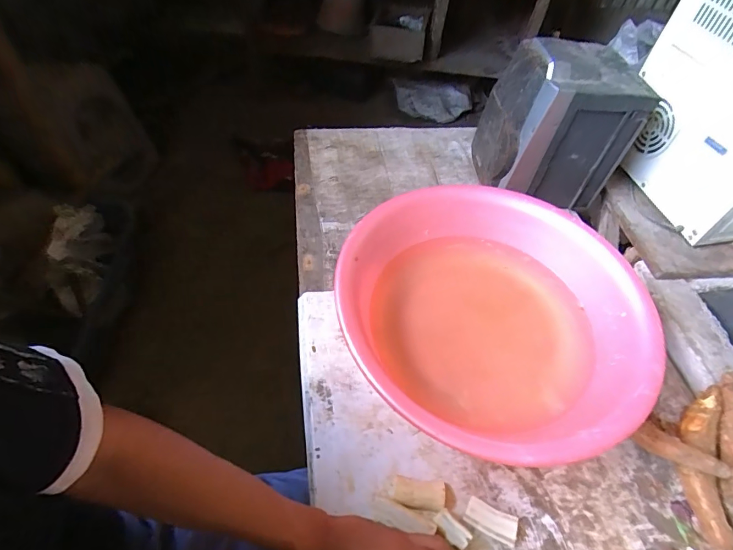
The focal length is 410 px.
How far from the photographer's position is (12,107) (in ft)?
4.063

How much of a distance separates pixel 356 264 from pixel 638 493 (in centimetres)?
45.8

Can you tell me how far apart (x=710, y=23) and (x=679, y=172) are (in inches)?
9.53

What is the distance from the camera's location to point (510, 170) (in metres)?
0.743

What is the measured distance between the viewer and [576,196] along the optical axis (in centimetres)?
79.8

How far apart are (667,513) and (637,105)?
58.7 cm

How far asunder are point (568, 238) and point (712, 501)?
0.370 metres

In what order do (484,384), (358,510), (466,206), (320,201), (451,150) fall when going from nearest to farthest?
1. (358,510)
2. (484,384)
3. (466,206)
4. (320,201)
5. (451,150)

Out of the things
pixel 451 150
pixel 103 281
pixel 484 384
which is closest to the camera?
pixel 484 384

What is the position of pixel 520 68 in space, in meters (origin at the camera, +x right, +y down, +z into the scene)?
(0.266, -0.357, 0.711)

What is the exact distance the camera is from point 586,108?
658mm

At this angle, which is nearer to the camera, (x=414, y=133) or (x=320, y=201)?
(x=320, y=201)

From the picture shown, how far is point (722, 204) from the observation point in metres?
0.670

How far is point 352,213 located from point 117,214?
32.72 inches

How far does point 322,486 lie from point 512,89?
695mm

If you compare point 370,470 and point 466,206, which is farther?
point 466,206

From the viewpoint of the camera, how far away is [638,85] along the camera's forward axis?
2.203 feet

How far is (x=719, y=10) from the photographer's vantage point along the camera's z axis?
2.214ft

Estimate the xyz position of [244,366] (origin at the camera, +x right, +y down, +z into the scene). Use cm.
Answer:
(-36.8, 27.7, 124.7)

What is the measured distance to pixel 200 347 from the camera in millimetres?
1227

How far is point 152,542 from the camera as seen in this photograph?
41.8cm

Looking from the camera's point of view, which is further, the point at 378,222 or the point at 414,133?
the point at 414,133

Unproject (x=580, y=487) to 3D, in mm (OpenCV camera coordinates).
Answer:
(265, 262, 510)
